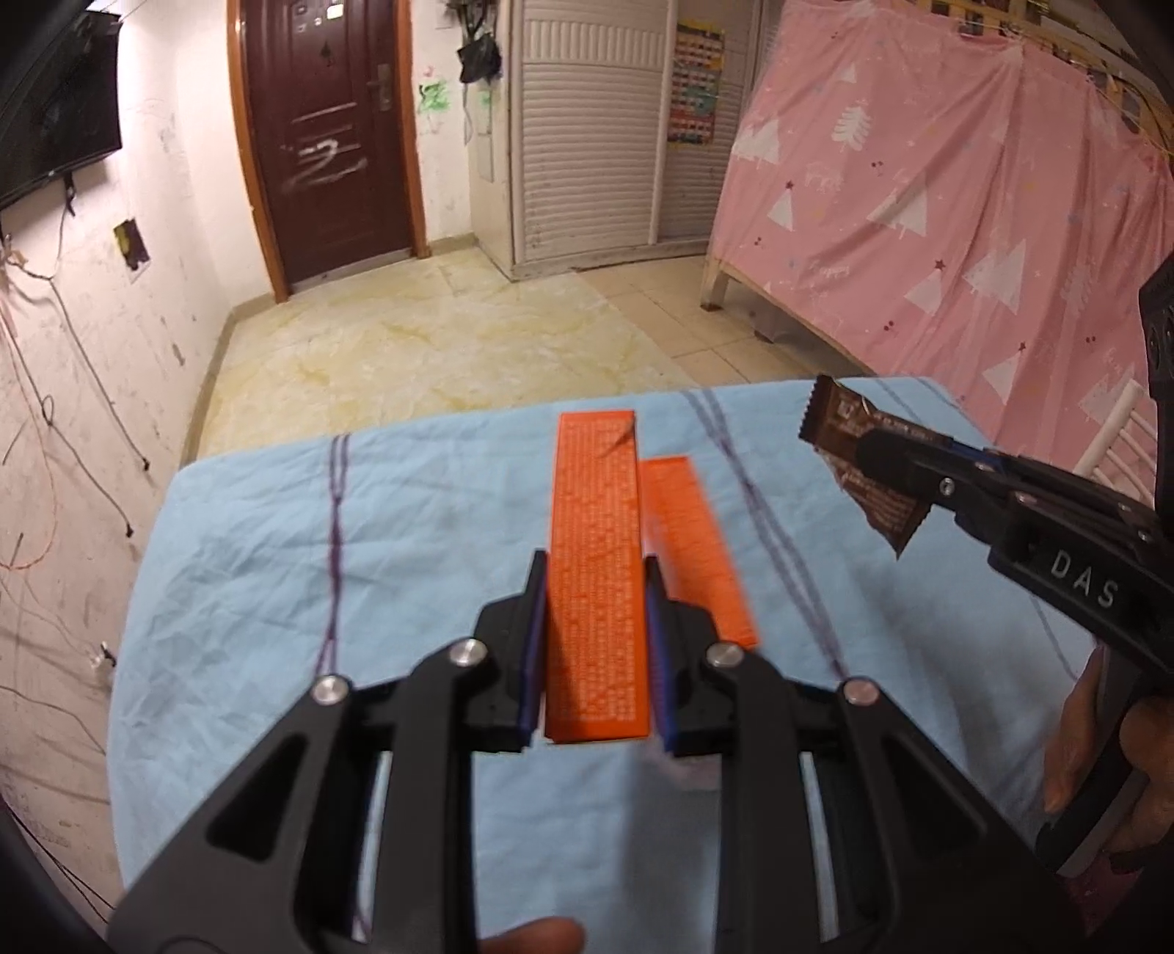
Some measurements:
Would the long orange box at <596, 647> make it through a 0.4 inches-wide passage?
No.
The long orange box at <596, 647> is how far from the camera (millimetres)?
The long orange box at <596, 647> sits about 96 millimetres away.
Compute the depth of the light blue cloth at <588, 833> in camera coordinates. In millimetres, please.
Its depth is about 113 millimetres.
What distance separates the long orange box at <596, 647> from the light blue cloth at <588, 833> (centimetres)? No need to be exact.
Roughly 8 centimetres in a straight line.
